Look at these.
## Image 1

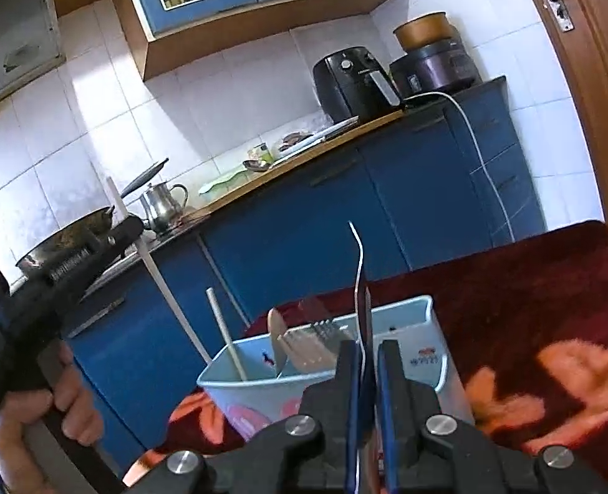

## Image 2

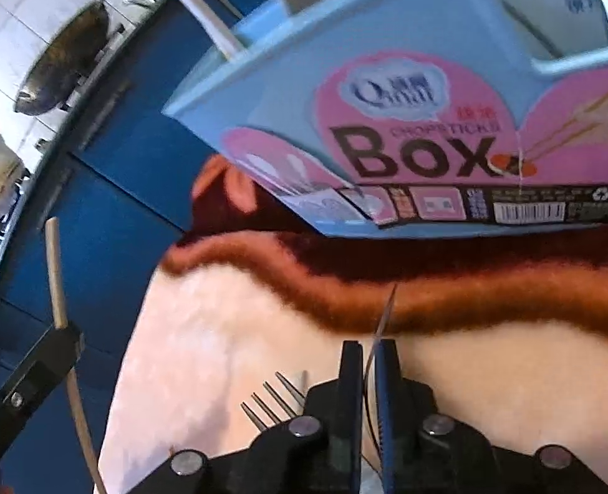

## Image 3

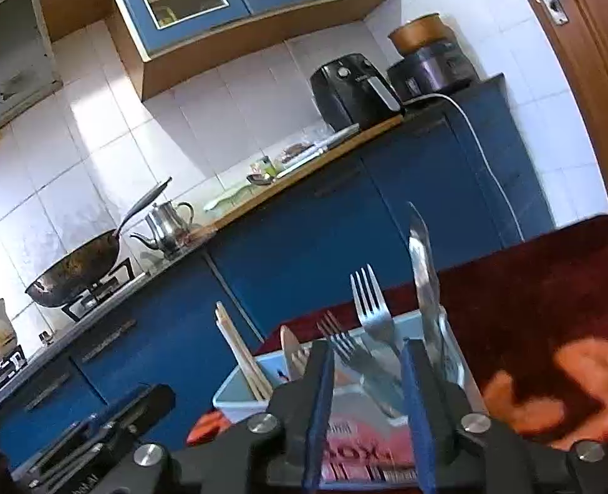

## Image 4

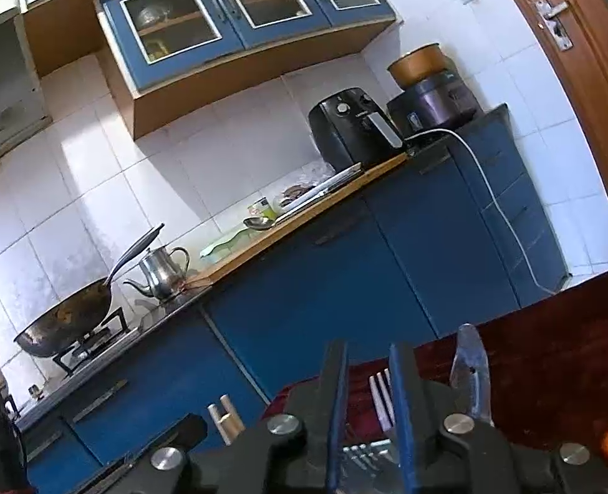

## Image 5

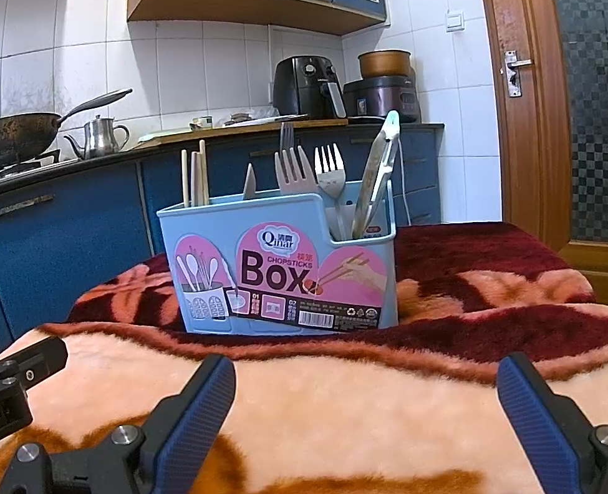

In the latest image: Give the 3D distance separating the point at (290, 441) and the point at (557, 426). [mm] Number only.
140
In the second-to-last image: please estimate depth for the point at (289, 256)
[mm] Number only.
832
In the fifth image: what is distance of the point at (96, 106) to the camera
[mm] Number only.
844
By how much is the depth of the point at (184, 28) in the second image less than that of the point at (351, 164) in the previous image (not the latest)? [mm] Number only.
618
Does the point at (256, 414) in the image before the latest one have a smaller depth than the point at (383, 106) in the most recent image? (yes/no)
Yes.
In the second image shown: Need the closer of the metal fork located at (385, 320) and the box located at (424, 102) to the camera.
box
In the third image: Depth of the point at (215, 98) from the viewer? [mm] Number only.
1328
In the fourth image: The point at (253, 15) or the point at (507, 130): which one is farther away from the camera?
point at (507, 130)
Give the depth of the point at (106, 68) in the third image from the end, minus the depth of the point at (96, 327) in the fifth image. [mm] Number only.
818
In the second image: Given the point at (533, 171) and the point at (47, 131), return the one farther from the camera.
point at (47, 131)
